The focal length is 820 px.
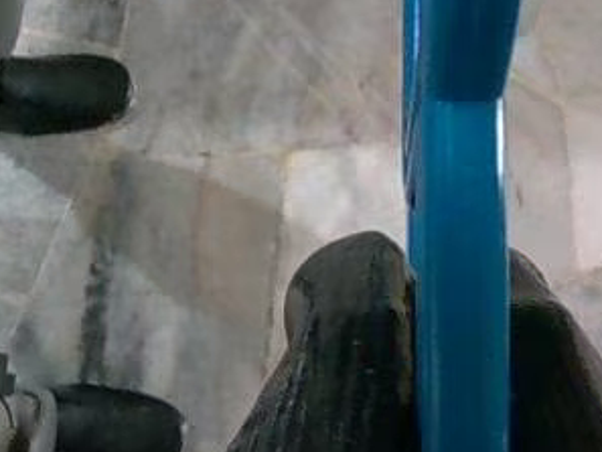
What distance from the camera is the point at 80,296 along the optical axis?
0.712 metres

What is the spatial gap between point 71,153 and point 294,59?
217 mm

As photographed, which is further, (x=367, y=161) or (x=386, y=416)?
(x=367, y=161)

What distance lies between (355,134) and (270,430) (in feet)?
2.299

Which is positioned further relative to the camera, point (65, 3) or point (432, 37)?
point (65, 3)

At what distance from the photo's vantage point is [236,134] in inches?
29.57

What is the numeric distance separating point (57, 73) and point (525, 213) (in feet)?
1.417

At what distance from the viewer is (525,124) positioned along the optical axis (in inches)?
30.55

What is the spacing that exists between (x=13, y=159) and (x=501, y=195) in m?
0.725

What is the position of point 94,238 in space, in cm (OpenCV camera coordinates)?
(-17.8, 1.1, 72.3)

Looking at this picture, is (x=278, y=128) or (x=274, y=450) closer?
(x=274, y=450)

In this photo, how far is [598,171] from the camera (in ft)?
2.530

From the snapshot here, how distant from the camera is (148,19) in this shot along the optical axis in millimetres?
772

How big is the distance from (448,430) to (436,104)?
25 millimetres

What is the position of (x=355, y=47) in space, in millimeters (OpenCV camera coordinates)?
(51, -167, 780)

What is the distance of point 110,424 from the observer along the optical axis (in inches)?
26.05

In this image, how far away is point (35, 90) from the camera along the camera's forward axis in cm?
71.4

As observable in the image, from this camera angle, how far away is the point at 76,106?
720mm

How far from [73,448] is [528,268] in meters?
0.629

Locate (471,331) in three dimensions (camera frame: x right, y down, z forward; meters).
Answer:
(0.013, 0.008, 0.060)

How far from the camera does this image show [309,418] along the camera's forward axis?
0.214 feet
